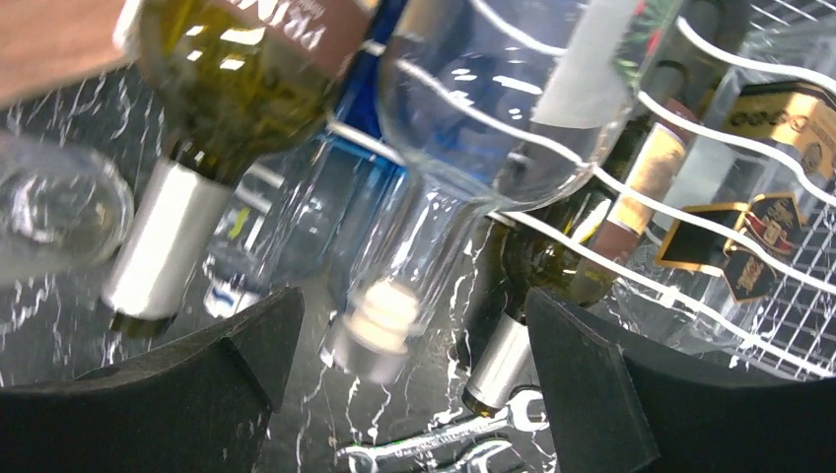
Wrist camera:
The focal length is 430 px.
Q: Along the approach direction, how far is the wine bottle at (244,59) past the fingertips in millimeters?
A: Around 51 mm.
Q: how far is the wooden board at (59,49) in front of gripper along the direction its pointing
(Unit: millimeters)
A: Around 203 mm.
Q: how far is the wine bottle at (244,59) off the gripper centerline, left or right in millimeters?
A: Left 53 mm.
